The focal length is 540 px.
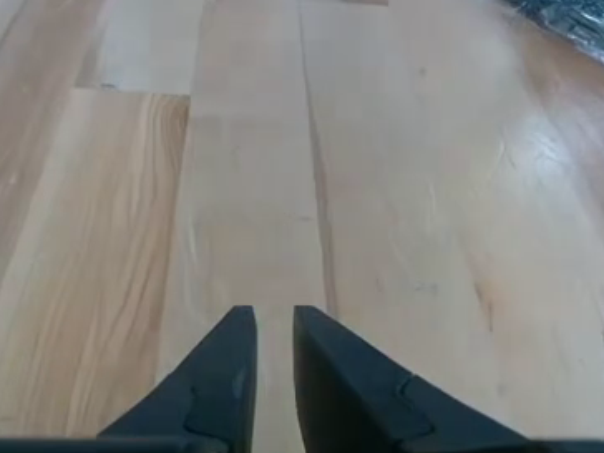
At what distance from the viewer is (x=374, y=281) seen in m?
0.156

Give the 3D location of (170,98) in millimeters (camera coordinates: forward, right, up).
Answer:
(194, -49, 47)

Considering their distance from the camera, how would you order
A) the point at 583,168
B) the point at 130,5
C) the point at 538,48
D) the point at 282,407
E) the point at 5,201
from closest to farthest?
the point at 282,407 → the point at 5,201 → the point at 583,168 → the point at 130,5 → the point at 538,48

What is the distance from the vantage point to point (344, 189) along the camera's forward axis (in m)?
0.178

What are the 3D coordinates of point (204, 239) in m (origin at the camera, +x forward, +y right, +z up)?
(0.155, -0.029, -0.004)

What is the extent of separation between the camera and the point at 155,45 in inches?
8.47

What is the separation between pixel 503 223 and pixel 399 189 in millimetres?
34

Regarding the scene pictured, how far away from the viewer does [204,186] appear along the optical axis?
169 mm

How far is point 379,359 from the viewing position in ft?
0.267

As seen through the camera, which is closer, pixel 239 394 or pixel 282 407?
pixel 239 394

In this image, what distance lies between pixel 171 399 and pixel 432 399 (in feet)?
0.107

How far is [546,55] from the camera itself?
0.252 metres

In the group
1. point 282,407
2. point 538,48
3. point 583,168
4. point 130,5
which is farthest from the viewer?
point 538,48

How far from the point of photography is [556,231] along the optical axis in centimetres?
18.1

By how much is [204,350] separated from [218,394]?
1.5 centimetres

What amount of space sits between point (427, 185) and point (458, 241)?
2.4cm

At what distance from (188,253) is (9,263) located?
0.162ft

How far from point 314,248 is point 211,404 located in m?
0.098

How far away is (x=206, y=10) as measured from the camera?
0.238m

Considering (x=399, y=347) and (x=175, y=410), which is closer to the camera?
(x=175, y=410)

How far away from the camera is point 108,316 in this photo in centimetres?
13.4

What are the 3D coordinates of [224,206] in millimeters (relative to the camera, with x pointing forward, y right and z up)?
(164, -24, 6)

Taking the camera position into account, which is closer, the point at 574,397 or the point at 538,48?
the point at 574,397
